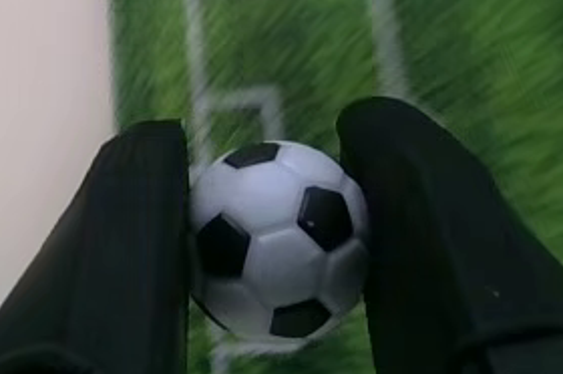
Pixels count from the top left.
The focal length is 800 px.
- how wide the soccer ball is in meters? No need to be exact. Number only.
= 0.02
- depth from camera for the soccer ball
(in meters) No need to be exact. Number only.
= 0.08
